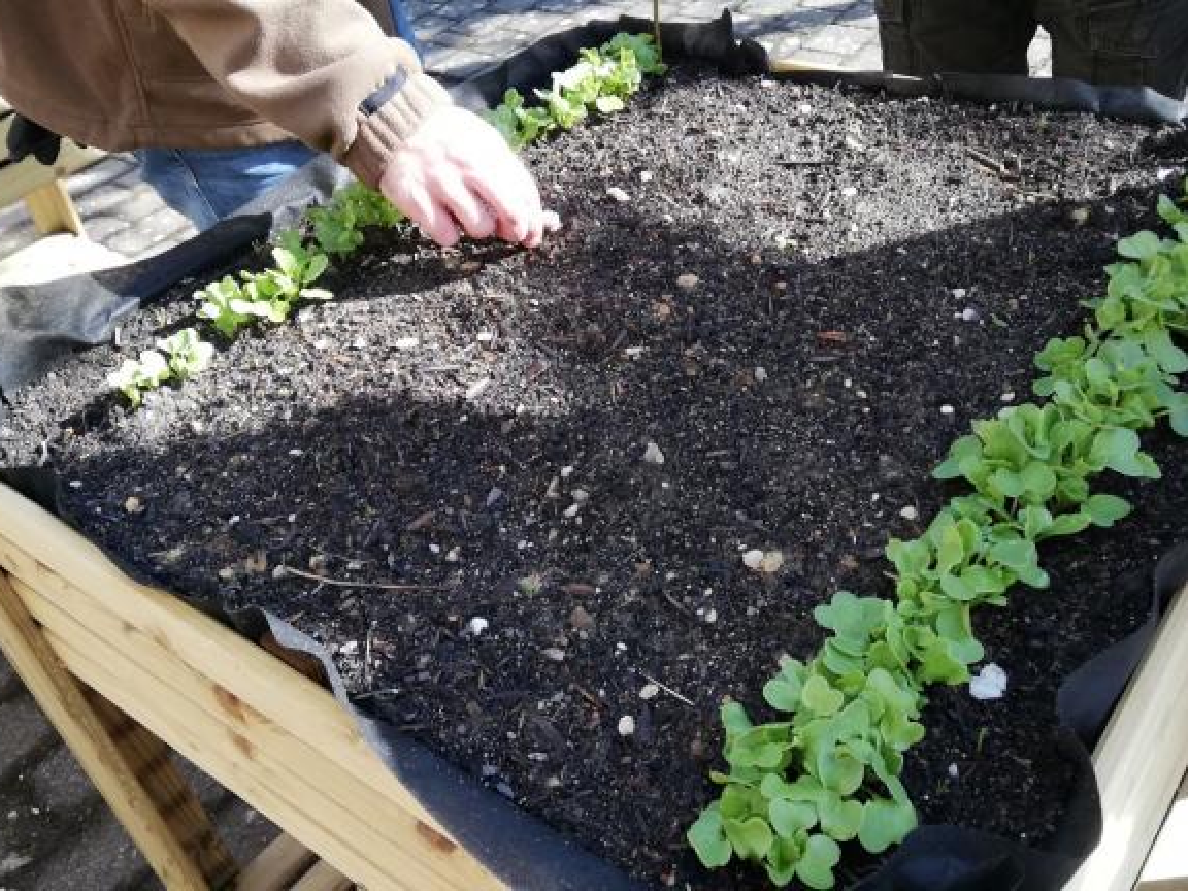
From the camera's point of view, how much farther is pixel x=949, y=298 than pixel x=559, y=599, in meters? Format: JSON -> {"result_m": 0.19}
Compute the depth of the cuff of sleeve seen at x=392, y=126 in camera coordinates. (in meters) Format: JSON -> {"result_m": 1.21}
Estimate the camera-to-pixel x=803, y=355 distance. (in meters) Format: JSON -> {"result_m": 1.22}
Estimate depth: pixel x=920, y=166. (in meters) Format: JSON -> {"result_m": 1.39}
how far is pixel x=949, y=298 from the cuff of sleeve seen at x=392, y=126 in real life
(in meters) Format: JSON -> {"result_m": 0.44}
